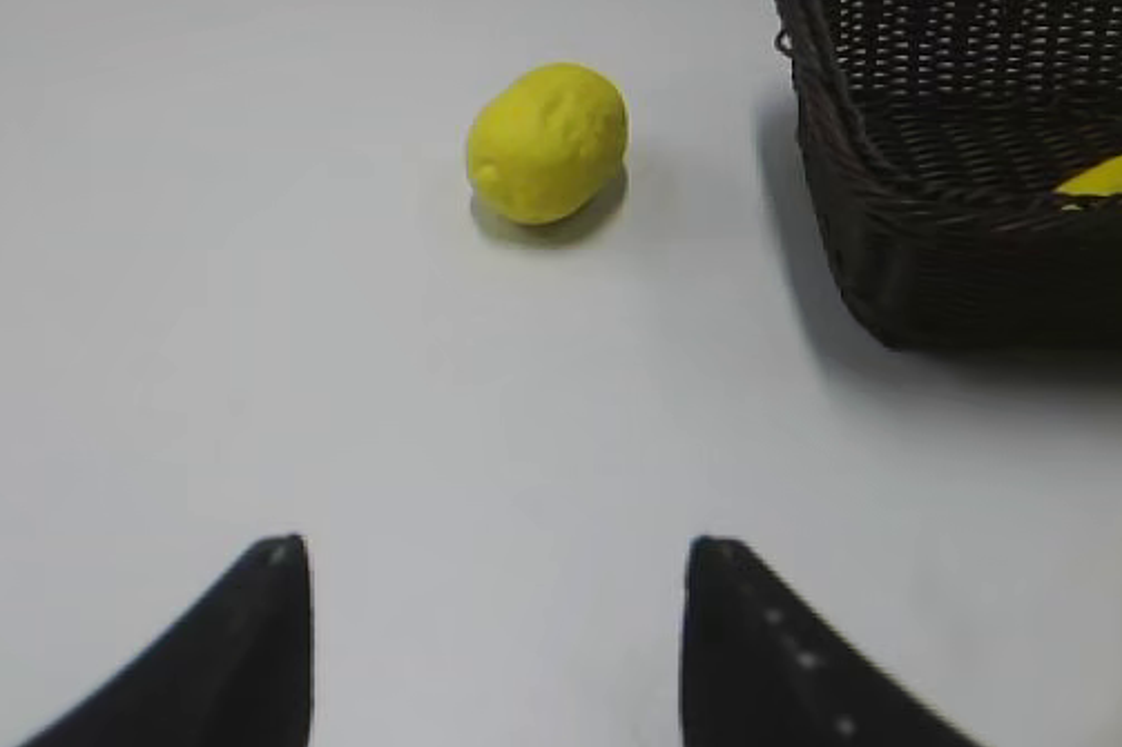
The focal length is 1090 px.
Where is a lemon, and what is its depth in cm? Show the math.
Location: (549, 139)
Edge pixels: (488, 202), (608, 82)
Apparent span = √((608 − 488)² + (202 − 82)²) = 170 px
Real span ≈ 7.1 cm
Distance = focal length × real span / apparent span = 1090 × 7.1 / 170 = 45.5 cm
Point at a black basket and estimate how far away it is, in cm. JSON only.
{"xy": [980, 56], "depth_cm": 50.5}
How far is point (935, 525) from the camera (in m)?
0.382
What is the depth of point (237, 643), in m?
0.092
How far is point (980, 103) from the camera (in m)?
0.512
